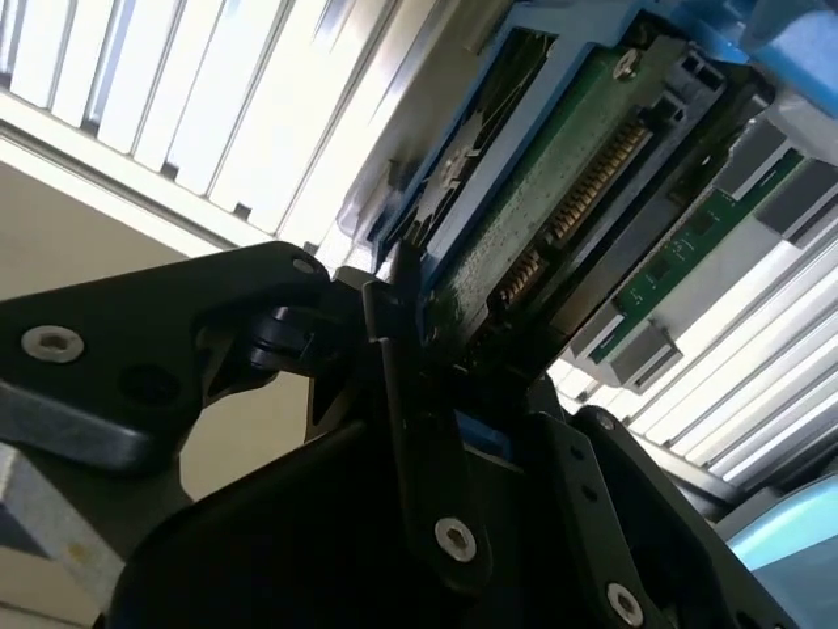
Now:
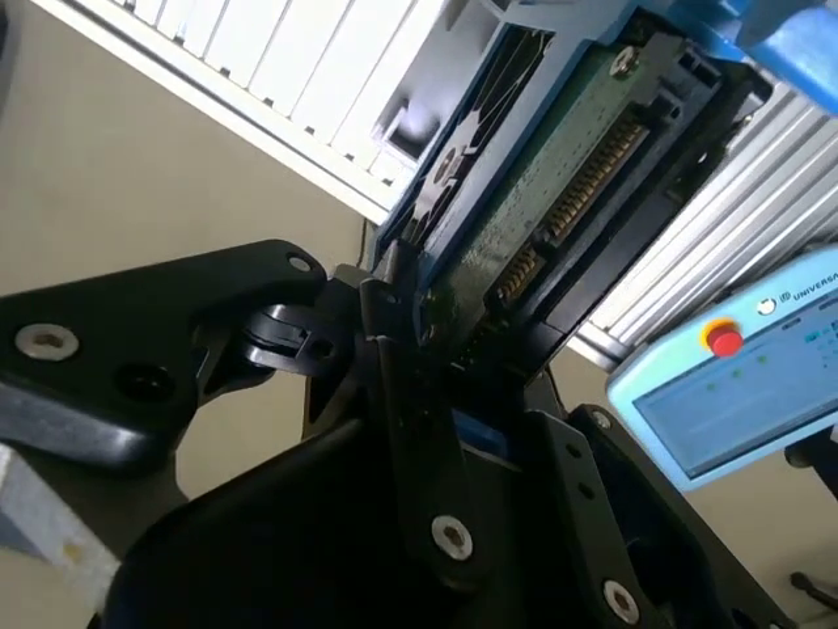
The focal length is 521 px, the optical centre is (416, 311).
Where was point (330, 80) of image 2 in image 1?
[262, 135]
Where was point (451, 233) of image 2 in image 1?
moved
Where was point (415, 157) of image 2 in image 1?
hidden
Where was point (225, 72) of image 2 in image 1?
[93, 129]
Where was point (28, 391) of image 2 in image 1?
on the gripper
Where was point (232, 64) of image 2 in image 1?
[100, 117]
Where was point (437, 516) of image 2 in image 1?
on the gripper
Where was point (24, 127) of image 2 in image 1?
out of view
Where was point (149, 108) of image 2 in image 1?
hidden
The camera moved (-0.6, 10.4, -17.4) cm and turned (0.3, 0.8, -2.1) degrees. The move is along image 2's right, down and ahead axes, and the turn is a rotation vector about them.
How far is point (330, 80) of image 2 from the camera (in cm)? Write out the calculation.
Same point in image 1: (262, 135)
Lens distortion: small
Corrected for the turn = (262, 135) rotated by (-0.3, -0.8, 2.1) degrees = (261, 132)
Shift in x = 261 − 330 = -69 px
Pixels from centre = 261 − 416 = -155 px
Depth = (focal length × move right − pixels from centre × move ahead) ÷ shift = (521 × (-0.6) − (-155) × (-17.4)) ÷ (-69) = (-312.6 − 2697) ÷ (-69) = -3009.6 ÷ (-69) = 43.6 cm
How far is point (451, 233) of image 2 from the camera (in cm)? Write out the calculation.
Same point in image 1: it moved, so can't triangulate
Depth by eye ≈ 13.2 cm
